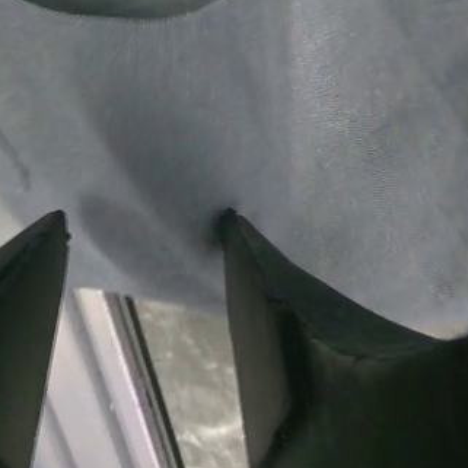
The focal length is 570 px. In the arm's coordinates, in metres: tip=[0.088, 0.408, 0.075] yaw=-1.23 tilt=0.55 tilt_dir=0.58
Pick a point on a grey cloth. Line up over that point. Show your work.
Grey cloth: at (392, 91)
Going straight down, the gripper lands at: (163, 177)
Error right in the image ≈ 0.070 m
Error up in the image ≈ 0.025 m
Image right, in the arm's axes = (cos(yaw), sin(yaw)) = (cos(-1.23), sin(-1.23)) = (0.334, -0.942)
Image up, in the arm's axes = (-sin(yaw), cos(yaw)) = (0.942, 0.334)
Move = error right * image right + error up * image up = 0.070 * (0.334, -0.942) + 0.025 * (0.942, 0.334) = (0.047, -0.058) m
Goal = tip + move = (0.088, 0.408) + (0.047, -0.058) = (0.135, 0.350) m
Length of the move = sqrt(0.047^2 + (-0.058)^2) = 0.075 m
Lined up before moving (within 0.02 m)? 0.075 >= 0.02, so no
